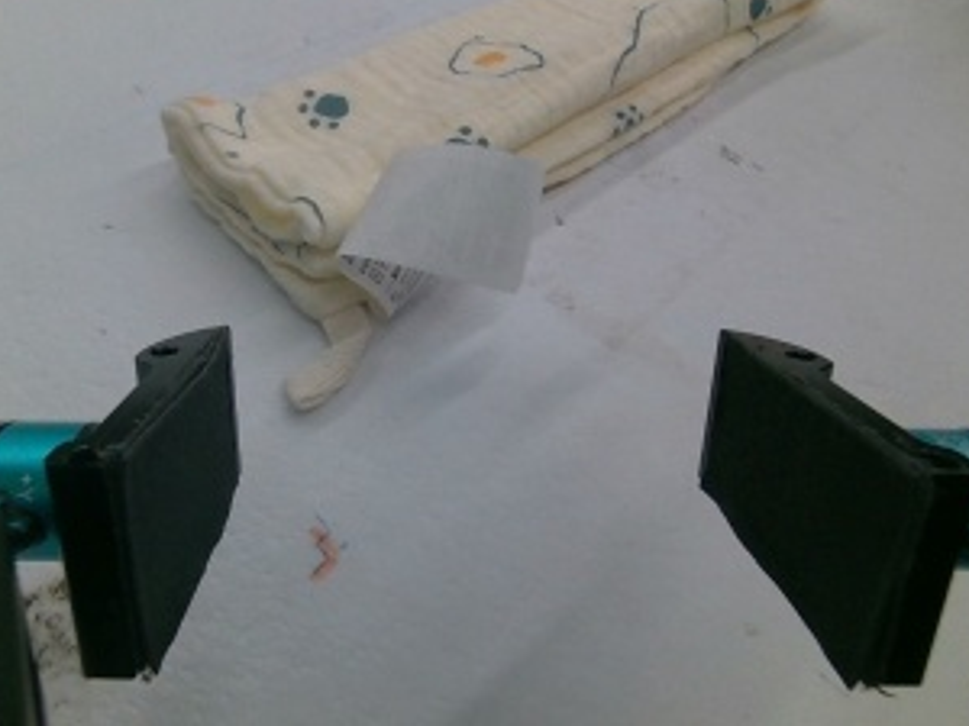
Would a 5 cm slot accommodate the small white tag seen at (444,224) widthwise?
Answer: Yes.
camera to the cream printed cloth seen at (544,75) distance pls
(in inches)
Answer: 8.3 in.
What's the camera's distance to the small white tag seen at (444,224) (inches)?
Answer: 6.0 in.
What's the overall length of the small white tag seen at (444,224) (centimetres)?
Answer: 4.0 cm.
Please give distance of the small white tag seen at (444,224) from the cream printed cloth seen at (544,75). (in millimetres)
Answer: 87 mm.
